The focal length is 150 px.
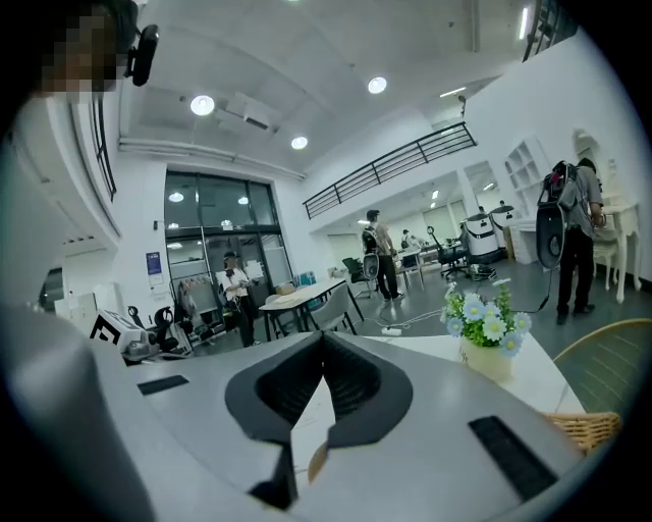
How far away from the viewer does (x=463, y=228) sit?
2.714 metres

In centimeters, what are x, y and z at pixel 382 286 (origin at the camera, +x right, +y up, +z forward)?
(105.2, -55.3, 274.5)

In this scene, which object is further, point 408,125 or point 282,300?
point 408,125

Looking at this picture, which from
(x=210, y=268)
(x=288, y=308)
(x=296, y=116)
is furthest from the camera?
(x=296, y=116)

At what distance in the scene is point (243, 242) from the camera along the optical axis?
4173mm

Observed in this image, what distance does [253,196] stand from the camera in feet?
15.742

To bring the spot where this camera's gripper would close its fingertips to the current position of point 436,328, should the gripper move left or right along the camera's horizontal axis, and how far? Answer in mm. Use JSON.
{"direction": "right", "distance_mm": 1192}

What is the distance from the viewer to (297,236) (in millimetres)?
5519

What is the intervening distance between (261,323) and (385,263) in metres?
3.066

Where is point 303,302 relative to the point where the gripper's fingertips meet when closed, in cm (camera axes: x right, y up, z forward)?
(-20.7, -36.3, 127.5)

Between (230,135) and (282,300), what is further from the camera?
(230,135)

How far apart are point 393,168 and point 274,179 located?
4098mm

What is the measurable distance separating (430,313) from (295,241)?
15.085ft

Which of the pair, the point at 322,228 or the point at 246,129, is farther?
the point at 322,228

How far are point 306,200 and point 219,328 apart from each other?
5.241 metres

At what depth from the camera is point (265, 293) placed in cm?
434.3

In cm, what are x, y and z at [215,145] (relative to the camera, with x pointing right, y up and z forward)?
(-343.1, 347.6, 350.8)

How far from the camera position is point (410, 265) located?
2.727 meters

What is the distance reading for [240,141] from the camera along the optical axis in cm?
388.7

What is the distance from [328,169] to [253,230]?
3.531 m

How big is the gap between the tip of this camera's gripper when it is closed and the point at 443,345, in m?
0.417

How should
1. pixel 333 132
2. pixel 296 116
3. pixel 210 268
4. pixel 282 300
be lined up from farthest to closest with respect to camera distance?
pixel 333 132 → pixel 296 116 → pixel 210 268 → pixel 282 300

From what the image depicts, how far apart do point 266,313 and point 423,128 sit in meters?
5.905

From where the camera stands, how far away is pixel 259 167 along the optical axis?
4.638 metres

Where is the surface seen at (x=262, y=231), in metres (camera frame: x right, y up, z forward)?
(-2.046, 0.816, 4.678)

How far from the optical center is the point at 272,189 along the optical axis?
17.161 ft

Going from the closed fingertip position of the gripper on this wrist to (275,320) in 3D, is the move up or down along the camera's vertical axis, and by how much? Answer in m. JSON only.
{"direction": "down", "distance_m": 0.634}
